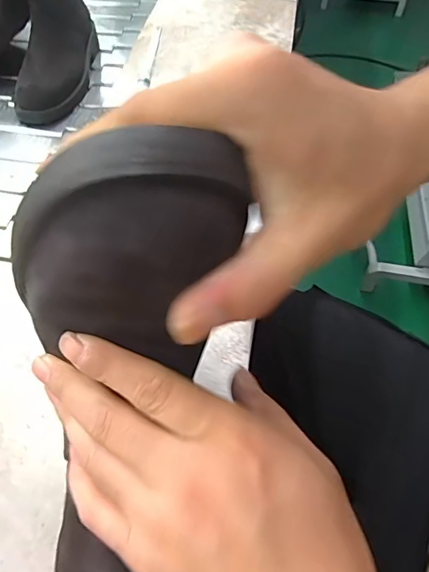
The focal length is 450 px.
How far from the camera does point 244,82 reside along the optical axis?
14.1 cm

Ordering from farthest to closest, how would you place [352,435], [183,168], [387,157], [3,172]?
[3,172] → [352,435] → [387,157] → [183,168]

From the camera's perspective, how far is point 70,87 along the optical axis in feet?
2.144

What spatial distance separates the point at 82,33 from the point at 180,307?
71.9cm

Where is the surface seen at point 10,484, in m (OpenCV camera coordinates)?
(-0.158, 0.150, 0.338)

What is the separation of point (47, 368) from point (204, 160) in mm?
140

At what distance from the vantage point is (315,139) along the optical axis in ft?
0.497

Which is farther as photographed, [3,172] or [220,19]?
[220,19]

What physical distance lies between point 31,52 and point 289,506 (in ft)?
2.438

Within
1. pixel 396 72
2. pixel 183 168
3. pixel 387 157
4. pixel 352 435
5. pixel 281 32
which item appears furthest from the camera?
pixel 396 72

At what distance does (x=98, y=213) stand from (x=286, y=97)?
7.2 cm

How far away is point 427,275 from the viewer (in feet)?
4.112

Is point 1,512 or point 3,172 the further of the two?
point 3,172

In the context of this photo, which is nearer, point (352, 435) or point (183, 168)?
point (183, 168)

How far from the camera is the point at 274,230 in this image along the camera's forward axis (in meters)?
0.164

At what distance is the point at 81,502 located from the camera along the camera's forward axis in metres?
0.208

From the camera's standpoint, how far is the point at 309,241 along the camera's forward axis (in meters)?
0.165

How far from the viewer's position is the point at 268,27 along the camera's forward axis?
2.408 ft

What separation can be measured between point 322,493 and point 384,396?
372 mm

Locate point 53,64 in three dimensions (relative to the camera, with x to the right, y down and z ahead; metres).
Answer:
(-0.254, -0.348, 0.651)

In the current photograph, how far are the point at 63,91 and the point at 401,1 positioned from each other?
2.367 meters

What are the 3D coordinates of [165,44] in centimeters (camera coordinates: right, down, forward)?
(-8.2, -39.4, 69.4)

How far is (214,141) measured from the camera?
146 mm
